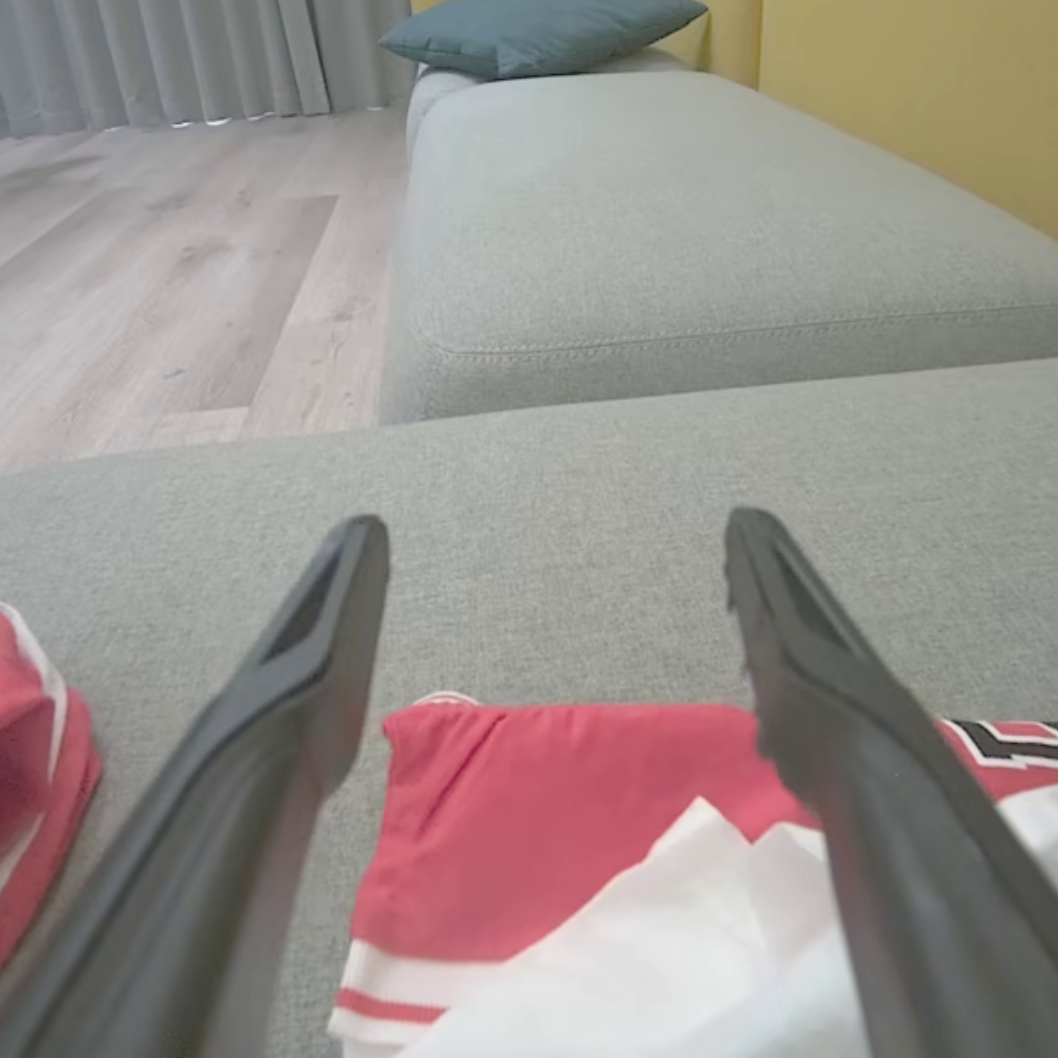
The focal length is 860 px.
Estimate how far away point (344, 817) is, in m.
0.222
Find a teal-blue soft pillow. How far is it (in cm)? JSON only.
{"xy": [547, 27], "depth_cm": 152.7}
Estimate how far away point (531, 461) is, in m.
0.377
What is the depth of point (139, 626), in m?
0.295
